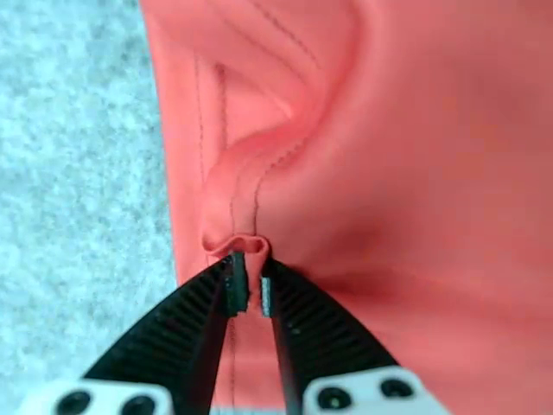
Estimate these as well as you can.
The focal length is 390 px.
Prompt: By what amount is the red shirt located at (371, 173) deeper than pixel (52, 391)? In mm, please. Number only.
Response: 39

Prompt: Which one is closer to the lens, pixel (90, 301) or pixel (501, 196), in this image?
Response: pixel (501, 196)

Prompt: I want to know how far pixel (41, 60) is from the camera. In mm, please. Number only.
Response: 104

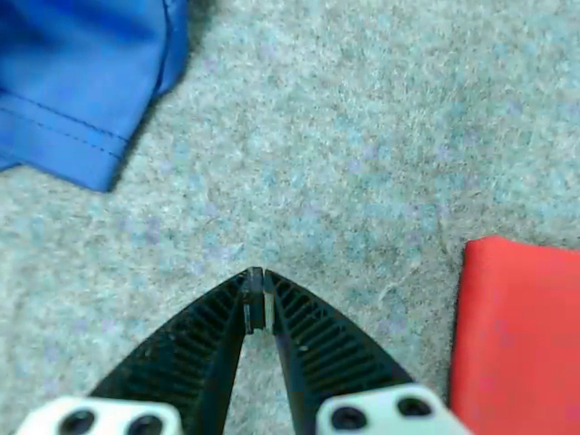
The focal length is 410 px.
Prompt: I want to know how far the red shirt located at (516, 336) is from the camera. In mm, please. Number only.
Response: 146

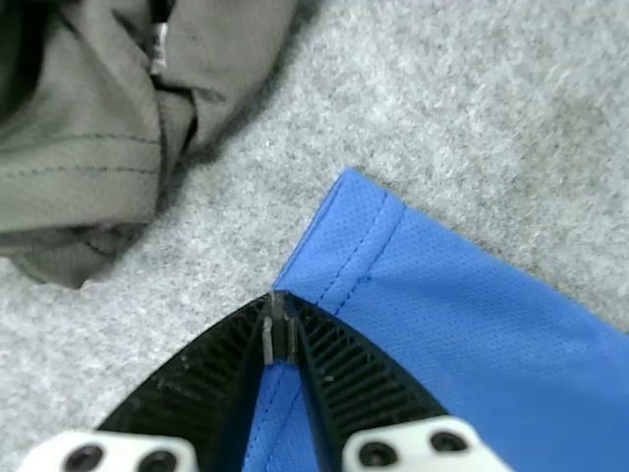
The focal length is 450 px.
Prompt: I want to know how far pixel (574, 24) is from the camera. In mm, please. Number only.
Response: 114

